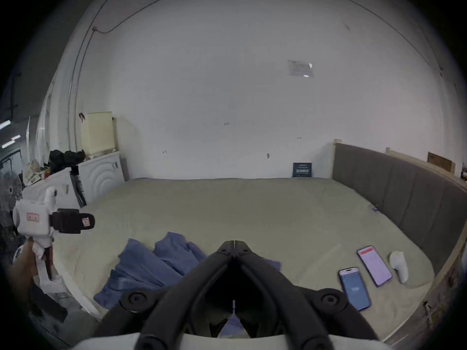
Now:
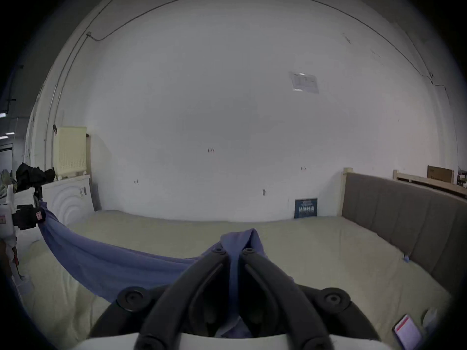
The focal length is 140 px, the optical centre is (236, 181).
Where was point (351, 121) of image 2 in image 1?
[343, 101]
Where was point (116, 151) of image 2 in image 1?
[144, 129]
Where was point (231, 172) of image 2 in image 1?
[242, 140]
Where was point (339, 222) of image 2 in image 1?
[327, 181]
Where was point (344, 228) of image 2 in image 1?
[330, 185]
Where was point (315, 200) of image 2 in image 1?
[310, 164]
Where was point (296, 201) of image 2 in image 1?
[294, 163]
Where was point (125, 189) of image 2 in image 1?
[154, 159]
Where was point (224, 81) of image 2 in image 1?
[235, 69]
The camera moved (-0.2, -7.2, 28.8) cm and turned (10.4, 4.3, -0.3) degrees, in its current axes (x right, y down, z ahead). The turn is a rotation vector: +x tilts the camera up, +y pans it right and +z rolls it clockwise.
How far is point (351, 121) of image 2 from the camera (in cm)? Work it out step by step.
In image 1: (343, 101)
Lens distortion: too large to triangulate
Estimated depth ≈ 79.0 cm
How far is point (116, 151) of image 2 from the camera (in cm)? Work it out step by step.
In image 1: (144, 129)
Lens distortion: too large to triangulate
Estimated depth ≈ 90.0 cm
